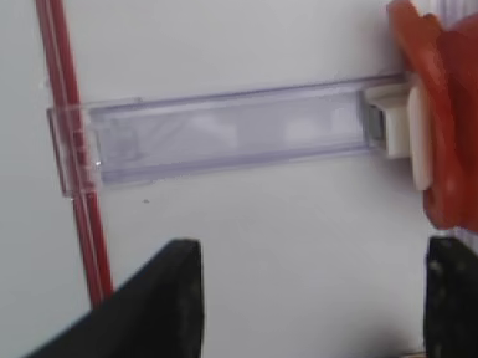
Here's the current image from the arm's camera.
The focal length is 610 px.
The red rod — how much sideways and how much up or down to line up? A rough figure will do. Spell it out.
left by four inches / up by one inch
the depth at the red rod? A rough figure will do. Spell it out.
ten inches
